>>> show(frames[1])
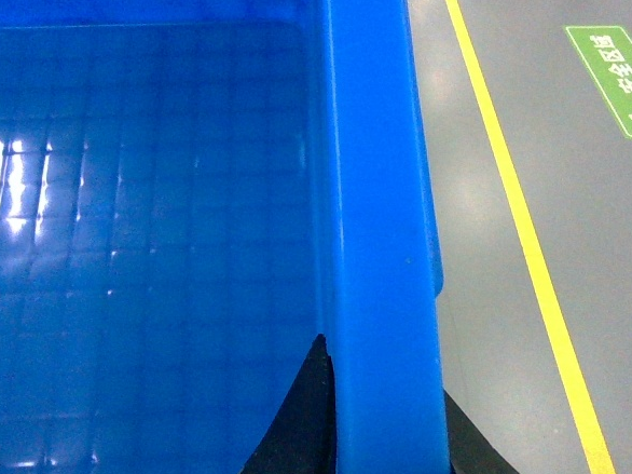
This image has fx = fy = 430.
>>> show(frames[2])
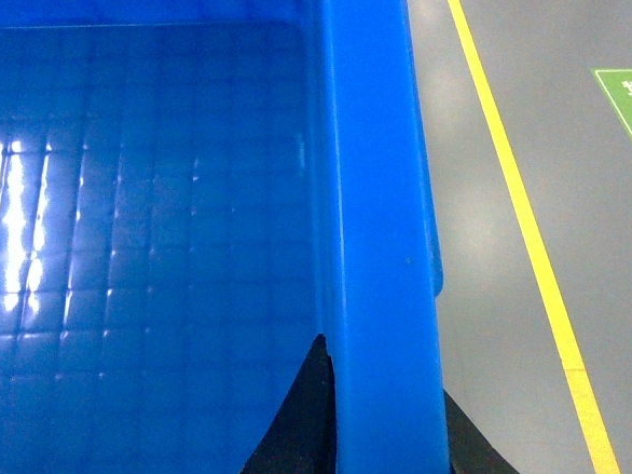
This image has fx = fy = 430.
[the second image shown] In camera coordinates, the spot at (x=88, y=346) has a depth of 222 mm.
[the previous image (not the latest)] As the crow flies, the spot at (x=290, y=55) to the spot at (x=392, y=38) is 216 mm.
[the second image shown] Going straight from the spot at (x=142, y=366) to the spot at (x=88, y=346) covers 32 mm.
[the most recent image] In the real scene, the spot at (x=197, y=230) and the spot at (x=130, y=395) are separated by 90 mm, point to point.
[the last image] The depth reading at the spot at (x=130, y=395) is 211 mm.
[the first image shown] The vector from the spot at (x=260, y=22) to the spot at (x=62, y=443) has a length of 268 mm.
